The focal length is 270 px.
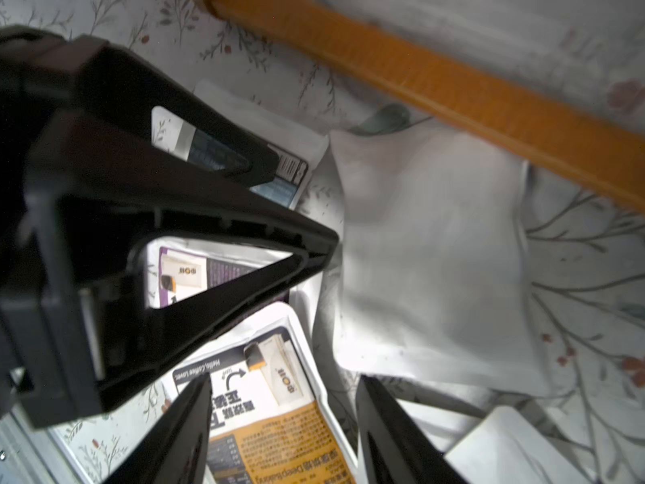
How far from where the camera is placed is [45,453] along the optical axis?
229 millimetres

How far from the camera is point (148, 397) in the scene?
7.74 inches

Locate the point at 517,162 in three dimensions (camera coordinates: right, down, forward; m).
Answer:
(0.089, -0.034, 0.139)

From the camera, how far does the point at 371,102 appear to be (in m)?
0.151

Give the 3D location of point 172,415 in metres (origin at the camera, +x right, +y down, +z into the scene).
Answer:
(-0.039, 0.042, 0.066)

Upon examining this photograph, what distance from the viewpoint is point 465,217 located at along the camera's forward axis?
0.471 ft

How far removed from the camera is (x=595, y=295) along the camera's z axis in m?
0.135

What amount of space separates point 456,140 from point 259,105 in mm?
112

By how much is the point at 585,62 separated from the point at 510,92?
0.145ft

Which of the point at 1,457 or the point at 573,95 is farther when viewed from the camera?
the point at 1,457

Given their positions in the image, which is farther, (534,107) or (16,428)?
(16,428)

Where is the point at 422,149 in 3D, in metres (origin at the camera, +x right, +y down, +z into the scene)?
(0.050, -0.044, 0.146)

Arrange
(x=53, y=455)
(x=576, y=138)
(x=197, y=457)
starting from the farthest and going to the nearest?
1. (x=53, y=455)
2. (x=576, y=138)
3. (x=197, y=457)

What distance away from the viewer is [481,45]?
13.9 cm

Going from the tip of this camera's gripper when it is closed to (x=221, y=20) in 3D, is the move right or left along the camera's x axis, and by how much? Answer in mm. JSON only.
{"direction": "left", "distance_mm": 54}

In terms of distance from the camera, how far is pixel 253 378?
0.558ft

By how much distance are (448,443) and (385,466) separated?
0.086 metres

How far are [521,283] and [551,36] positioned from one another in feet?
0.339

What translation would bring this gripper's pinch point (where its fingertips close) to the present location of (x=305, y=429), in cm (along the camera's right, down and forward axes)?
(0.1, 5.6, 6.9)

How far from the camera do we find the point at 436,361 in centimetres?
14.9

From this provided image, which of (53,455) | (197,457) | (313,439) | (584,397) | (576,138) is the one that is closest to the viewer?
(197,457)

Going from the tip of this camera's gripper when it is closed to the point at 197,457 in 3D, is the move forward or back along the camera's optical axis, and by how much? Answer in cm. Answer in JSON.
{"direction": "back", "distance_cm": 2.1}

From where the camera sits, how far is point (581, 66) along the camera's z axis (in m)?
0.132

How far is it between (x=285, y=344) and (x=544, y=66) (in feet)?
0.597

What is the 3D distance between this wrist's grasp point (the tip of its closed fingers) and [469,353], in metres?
0.098

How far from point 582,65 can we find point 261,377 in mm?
216

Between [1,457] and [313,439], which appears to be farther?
[1,457]
